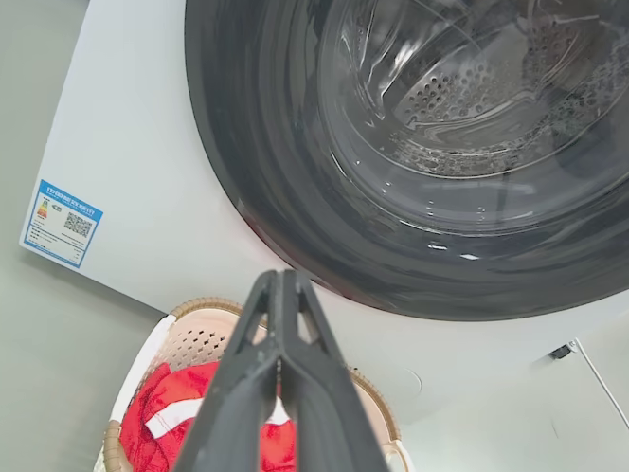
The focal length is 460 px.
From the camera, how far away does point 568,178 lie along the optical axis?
1.480 feet

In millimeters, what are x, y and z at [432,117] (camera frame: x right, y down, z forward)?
(103, -104, 426)

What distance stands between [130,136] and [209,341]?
9.20 inches

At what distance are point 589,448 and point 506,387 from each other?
0.958 feet

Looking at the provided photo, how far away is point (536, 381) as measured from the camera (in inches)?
45.93

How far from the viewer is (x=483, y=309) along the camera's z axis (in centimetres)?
50.3

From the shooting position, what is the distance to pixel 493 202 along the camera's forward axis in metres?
0.470

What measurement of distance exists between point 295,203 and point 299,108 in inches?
3.27

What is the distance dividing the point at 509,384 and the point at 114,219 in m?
0.968

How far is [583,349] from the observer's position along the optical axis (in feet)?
4.762

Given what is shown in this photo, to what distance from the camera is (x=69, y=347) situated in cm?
50.4

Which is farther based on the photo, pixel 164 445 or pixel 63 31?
pixel 63 31

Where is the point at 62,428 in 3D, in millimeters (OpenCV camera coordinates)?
(-262, 200, 444)

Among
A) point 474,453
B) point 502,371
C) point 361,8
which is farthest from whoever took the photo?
point 474,453

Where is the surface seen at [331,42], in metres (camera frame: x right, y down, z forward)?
(0.012, -0.148, 0.368)

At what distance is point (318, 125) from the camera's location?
0.398m

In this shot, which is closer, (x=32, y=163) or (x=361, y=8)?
(x=361, y=8)

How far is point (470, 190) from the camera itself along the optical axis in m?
0.464

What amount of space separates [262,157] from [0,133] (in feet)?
1.569

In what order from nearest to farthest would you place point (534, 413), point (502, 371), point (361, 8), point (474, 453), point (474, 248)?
1. point (361, 8)
2. point (474, 248)
3. point (502, 371)
4. point (474, 453)
5. point (534, 413)

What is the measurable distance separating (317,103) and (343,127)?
3.2 centimetres

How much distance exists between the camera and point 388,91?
0.408m

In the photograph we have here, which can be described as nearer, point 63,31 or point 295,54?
point 295,54
